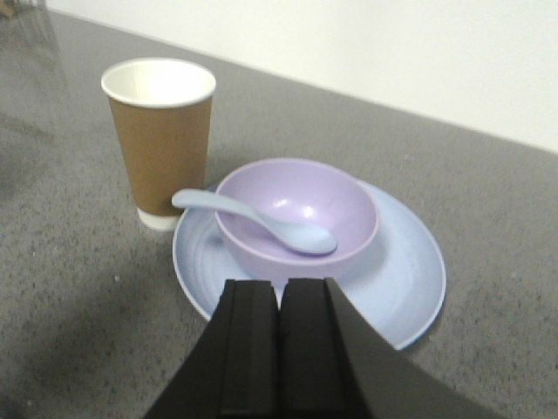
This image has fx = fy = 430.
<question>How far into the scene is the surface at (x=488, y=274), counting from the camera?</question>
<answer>0.392 metres</answer>
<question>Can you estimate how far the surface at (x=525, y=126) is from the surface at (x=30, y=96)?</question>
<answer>0.682 metres</answer>
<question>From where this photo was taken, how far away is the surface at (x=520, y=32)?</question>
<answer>0.555 metres</answer>
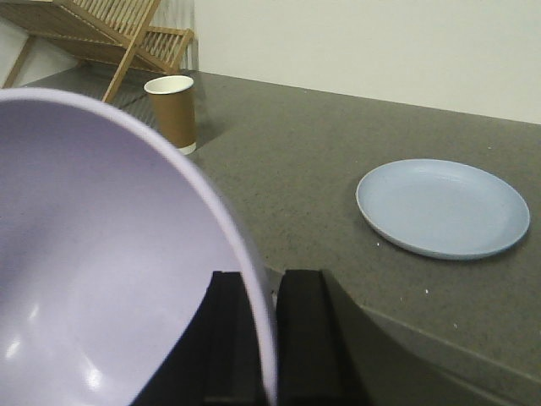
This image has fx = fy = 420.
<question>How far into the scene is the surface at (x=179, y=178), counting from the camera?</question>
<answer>0.139 metres</answer>
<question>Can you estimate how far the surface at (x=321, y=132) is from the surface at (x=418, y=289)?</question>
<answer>0.438 metres</answer>
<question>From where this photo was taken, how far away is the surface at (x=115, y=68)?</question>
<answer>1.315 metres</answer>
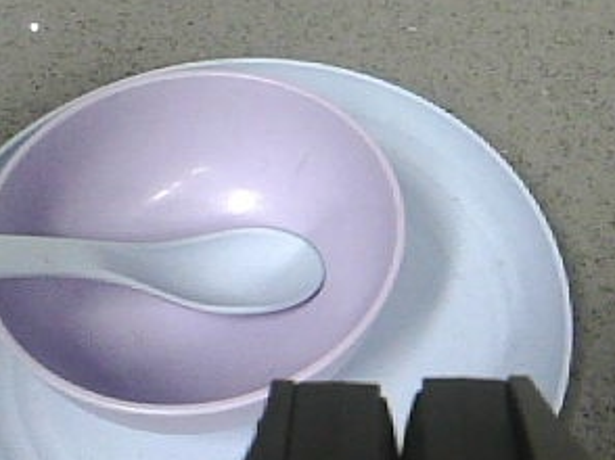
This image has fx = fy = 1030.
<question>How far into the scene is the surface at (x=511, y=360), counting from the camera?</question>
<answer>0.360 metres</answer>
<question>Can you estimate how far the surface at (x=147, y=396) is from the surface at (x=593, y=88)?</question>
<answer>0.239 metres</answer>
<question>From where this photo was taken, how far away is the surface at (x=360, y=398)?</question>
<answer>0.107 metres</answer>
